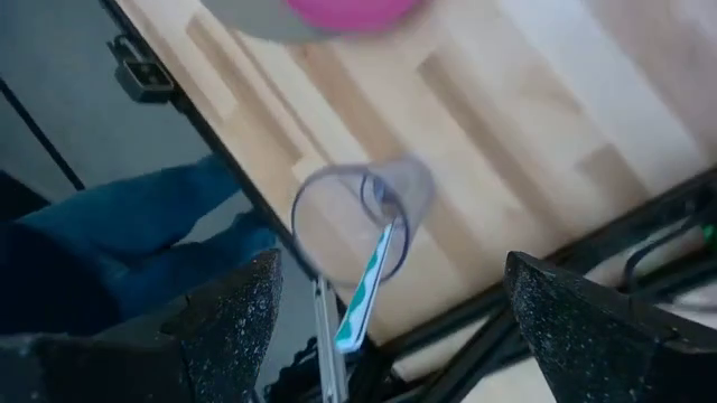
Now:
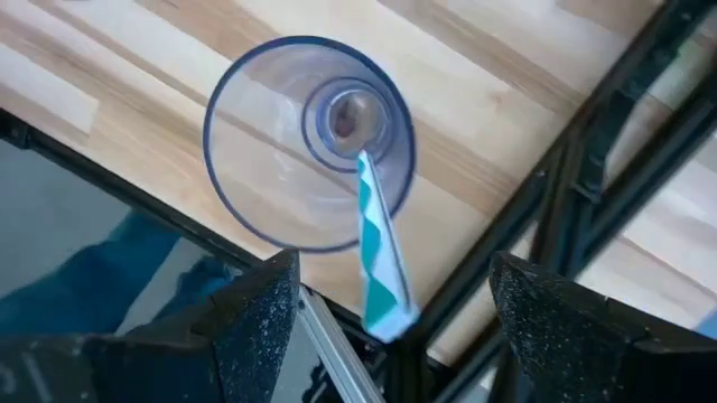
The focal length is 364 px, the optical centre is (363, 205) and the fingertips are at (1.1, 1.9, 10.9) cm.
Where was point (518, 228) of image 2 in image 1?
[479, 314]
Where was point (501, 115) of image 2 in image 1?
[506, 223]
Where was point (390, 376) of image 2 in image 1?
[358, 371]
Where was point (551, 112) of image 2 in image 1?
[543, 238]
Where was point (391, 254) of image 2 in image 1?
[365, 307]
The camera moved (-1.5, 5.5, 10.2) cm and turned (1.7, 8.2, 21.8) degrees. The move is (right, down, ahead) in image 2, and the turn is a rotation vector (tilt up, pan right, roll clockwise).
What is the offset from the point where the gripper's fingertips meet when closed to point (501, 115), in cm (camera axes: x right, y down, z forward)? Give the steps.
Same point in image 1: (506, 223)
Lens distortion: small
Corrected for the turn = (506, 223) rotated by (-1.7, -8.2, -21.8) degrees = (448, 190)
Shift in y = 190 − 115 = 75 px
Pixels from centre = 190 − 205 = -15 px
Depth = (focal length × move down − pixels from centre × move ahead) / shift = (364 × 5.5 − (-15) × 10.2) / 75 = (2002 − (-153)) / 75 = 2155 / 75 = 28.7 cm
Right of the camera = (x − centre x) × depth / focal length = (501 − 363) × 28.7 / 364 = 10.9 cm
Down from the camera = (y − centre y) × depth / focal length = (115 − 205) × 28.7 / 364 = -7.1 cm
Offset = (right, down, depth) − fingertips = (10.9, -7.1, 28.7) − (1.1, 1.9, 10.9) = (9.8, -9.0, 17.8) cm
Between the fingers? no
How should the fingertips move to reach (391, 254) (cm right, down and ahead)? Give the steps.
Same point in image 1: (365, 307)
Lens distortion: small
Corrected for the turn = (365, 307) rotated by (-1.7, -8.2, -21.8) degrees = (354, 320)
Shift in y = 320 − 254 = 66 px
Pixels from centre = 320 − 205 = 115 px
Depth = (focal length × move down − pixels from centre × move ahead) / shift = (364 × 5.5 − 115 × 10.2) / 66 = (2002 − 1173) / 66 = 829 / 66 = 12.6 cm
Right of the camera = (x − centre x) × depth / focal length = (391 − 363) × 12.6 / 364 = 1.0 cm
Down from the camera = (y − centre y) × depth / focal length = (254 − 205) × 12.6 / 364 = 1.7 cm
Offset = (right, down, depth) − fingertips = (1.0, 1.7, 12.6) − (1.1, 1.9, 10.9) = (-0.1, -0.2, 1.7) cm
Between the fingers? no
